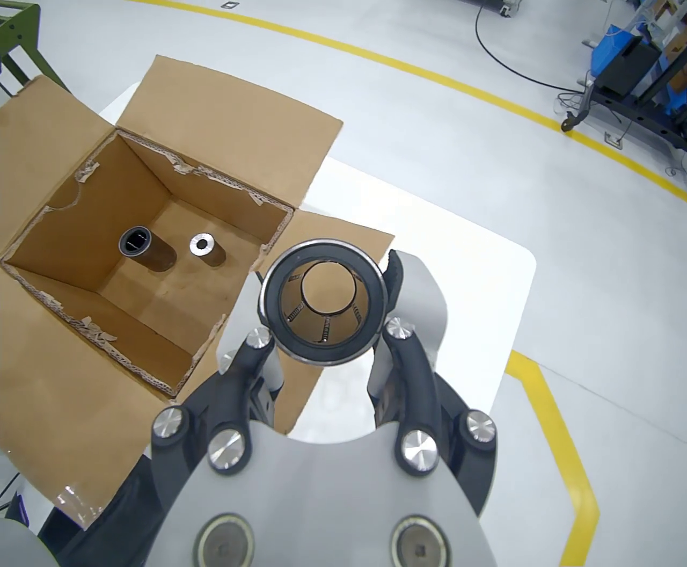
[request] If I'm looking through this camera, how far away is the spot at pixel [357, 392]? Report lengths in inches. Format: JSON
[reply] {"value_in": 15.0}
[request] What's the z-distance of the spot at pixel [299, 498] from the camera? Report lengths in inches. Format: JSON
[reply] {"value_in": 1.9}
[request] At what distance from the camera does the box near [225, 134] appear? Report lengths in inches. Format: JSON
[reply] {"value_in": 12.4}
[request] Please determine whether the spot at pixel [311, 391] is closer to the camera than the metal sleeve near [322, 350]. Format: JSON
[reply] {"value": false}
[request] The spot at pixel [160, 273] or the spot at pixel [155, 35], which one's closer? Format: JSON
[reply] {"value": "spot at pixel [160, 273]"}
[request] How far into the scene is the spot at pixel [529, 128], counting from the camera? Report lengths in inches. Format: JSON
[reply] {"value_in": 54.1}
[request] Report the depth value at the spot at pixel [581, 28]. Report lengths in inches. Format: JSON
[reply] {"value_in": 72.1}
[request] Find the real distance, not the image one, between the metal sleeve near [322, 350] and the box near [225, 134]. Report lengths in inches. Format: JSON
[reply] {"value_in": 12.7}
